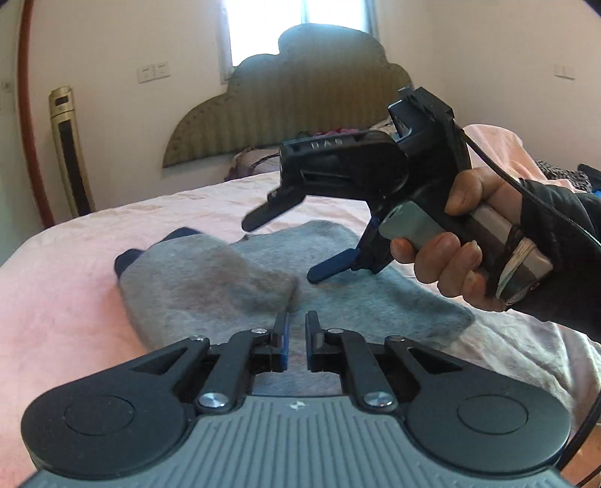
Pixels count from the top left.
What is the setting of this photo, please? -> A bedroom, on a bed
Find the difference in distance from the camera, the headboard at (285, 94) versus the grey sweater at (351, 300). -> 117 cm
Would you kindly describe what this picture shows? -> A grey garment with dark blue trim lies on a bed with a pale pink cover, while a person's hand holds a black gripper device over it and another gripper's jaws are in the foreground.
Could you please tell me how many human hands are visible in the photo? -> One human hand is visible.
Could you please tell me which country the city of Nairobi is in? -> Nairobi is in Kenya.
